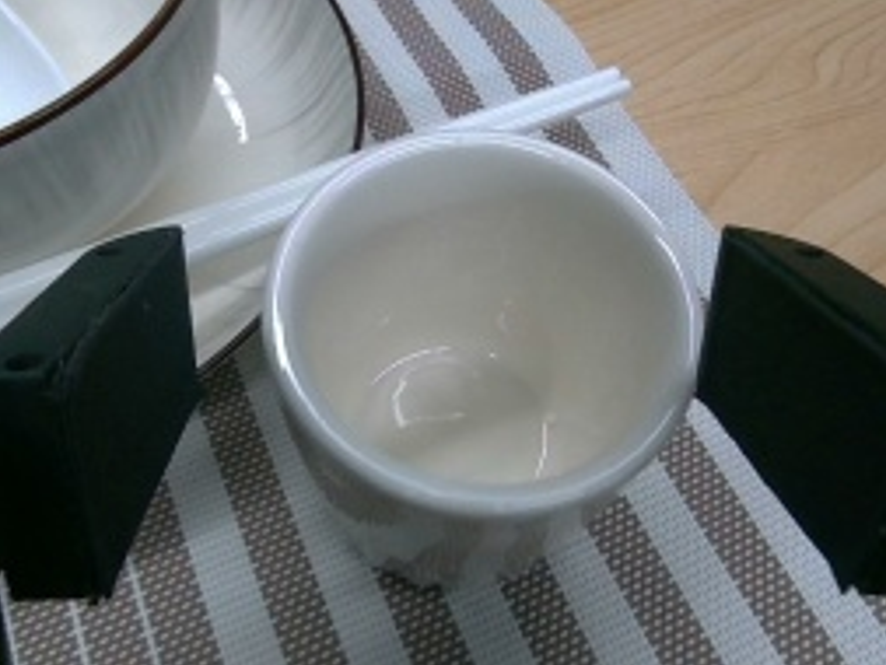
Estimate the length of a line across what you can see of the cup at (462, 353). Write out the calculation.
Real size: about 5.6 cm
Endpoints: (296, 436), (672, 249)
Size in pixels = sqrt((672 - 296)^2 + (436 - 249)^2) = 420 px
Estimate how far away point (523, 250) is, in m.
0.128
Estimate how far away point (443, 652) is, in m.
0.151
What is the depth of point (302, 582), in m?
0.157
